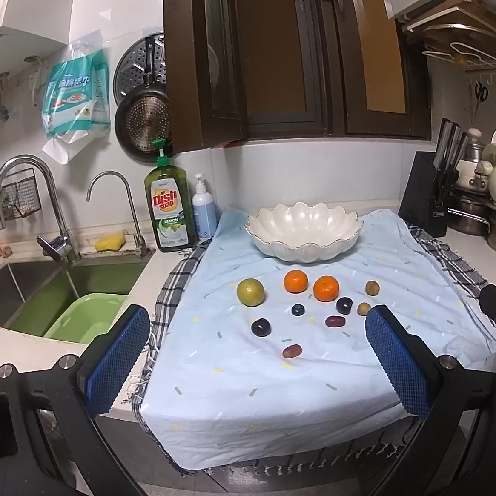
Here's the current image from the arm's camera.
Q1. For the log: distance between the green basin @ [86, 317] and the light blue cloth @ [282, 373]?
a. 225.6 inches
b. 110.8 inches
c. 26.7 inches
d. 54.4 inches
A1. c.

Q2. How far from the camera would you say the green basin is?
a. 26.1 inches
b. 16.0 inches
c. 9.8 inches
d. 42.5 inches
A2. a.

Q3. Width of the green citrus please.
a. 1.9 inches
b. 2.7 inches
A3. a.

Q4. Which one's nearer, the green citrus or the sink?
a. the sink
b. the green citrus
A4. b.

